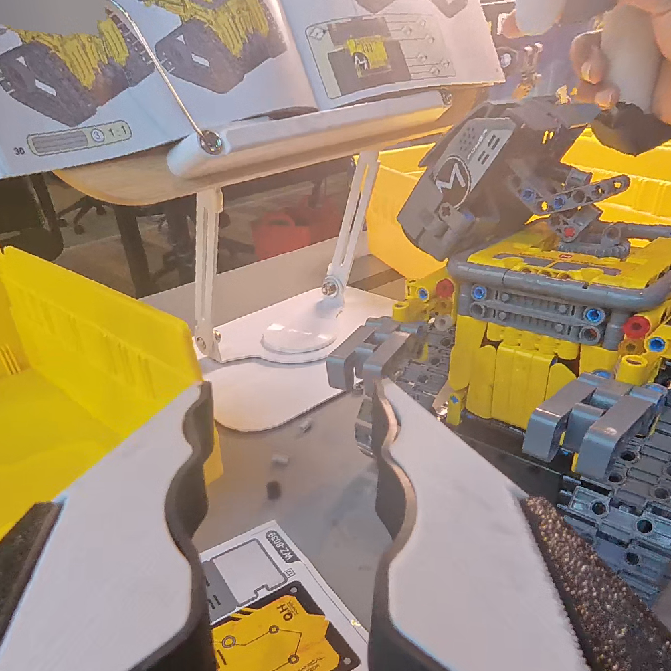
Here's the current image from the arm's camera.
From the white stand seen at x=259, y=385, how far is the surface at x=306, y=168 (millimetres)?
2342 mm
Say which is more distant from the camera: the surface at x=306, y=168 or the yellow bin seen at x=92, y=316.
the surface at x=306, y=168
Could you estimate how far the white stand seen at x=259, y=385 is from the camera (millimetres)?
391 mm
Give me the depth of the sticker sheet seen at x=277, y=635. [millimetres]
201 mm
how far away is the booklet seen at x=148, y=10 from the camera in this shot
[millimetres]
292 mm
camera to the surface at x=645, y=625 distance pls
[millimetres]
69 mm
Compute the depth of the surface at x=402, y=318 in camera coordinates. [millimetres]
262 mm
please estimate depth for the surface at x=669, y=83
[millimetres]
358 mm
